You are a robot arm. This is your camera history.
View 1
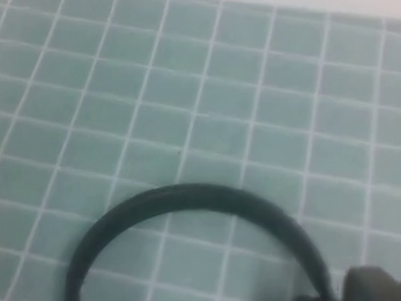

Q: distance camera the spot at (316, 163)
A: 57.7 cm
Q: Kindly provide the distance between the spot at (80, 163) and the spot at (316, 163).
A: 19.0 cm
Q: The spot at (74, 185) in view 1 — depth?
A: 54.4 cm
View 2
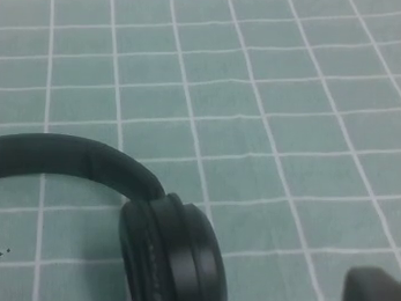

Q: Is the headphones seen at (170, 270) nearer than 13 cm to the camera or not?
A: no
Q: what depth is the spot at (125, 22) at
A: 57.3 cm
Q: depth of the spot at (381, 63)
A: 54.6 cm
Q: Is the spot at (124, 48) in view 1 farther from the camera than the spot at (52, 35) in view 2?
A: yes
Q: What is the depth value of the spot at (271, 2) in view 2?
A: 60.9 cm
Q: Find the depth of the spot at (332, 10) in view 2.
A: 60.2 cm
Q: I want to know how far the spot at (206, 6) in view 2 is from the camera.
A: 59.9 cm
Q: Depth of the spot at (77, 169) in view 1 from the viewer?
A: 55.4 cm
